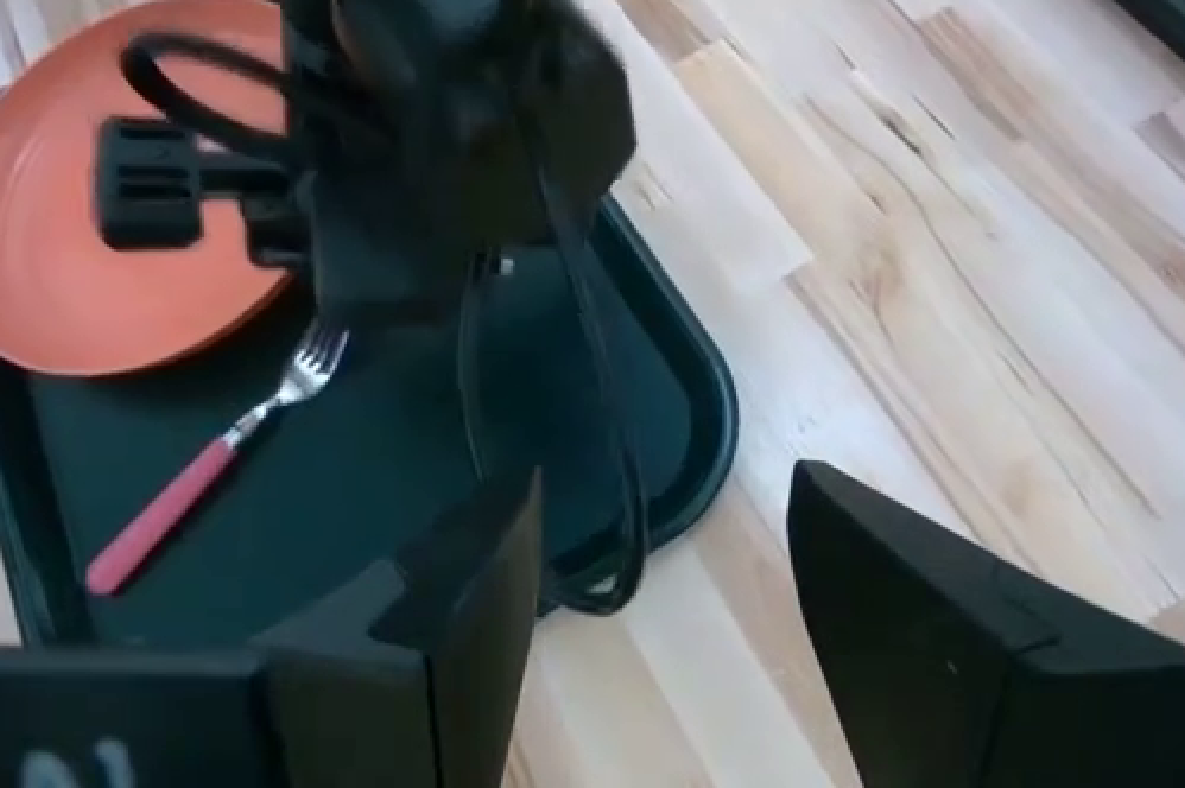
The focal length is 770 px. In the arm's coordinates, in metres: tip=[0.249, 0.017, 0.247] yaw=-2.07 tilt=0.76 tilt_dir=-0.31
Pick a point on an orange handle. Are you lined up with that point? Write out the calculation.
Orange handle: pixel (143, 535)
Where the gripper would land if it went straight down: (725, 622)
Gap right in the picture ≈ -0.289 m
Gap up in the picture ≈ 0.043 m
Picture right, in the arm's axes = (cos(yaw), sin(yaw)) = (cos(-2.07), sin(-2.07)) = (-0.479, -0.878)
Picture up, in the arm's axes = (-sin(yaw), cos(yaw)) = (0.878, -0.479)
Move = gap right × picture right + gap up × picture up = -0.289 × (-0.479, -0.878) + 0.043 × (0.878, -0.479) = (0.176, 0.233) m
Target = tip + move = (0.249, 0.017) + (0.176, 0.233) = (0.425, 0.250) m
Distance to move = √(0.176² + 0.233²) = 0.292 m
Lined up (within 0.02 m)? 0.292 ≥ 0.02, so no
